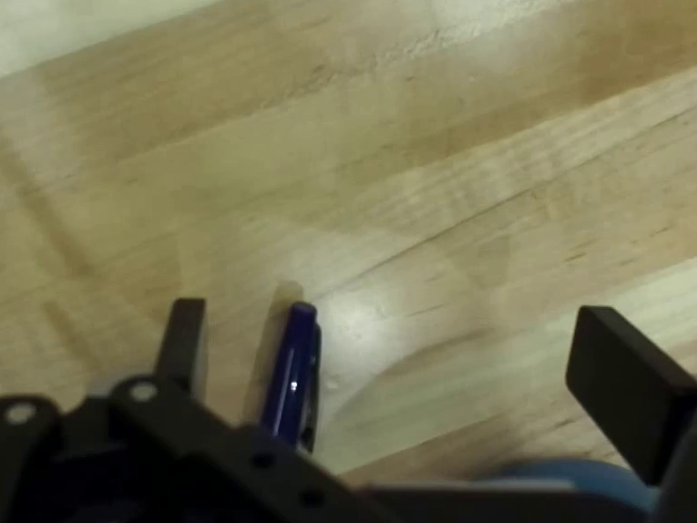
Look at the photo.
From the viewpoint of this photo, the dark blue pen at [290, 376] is 0.171 m away.
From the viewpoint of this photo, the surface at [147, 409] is 0.106 m away.
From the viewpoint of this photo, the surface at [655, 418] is 0.135 m away.
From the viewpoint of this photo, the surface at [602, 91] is 0.181 m away.
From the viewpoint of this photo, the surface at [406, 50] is 0.164 m away.
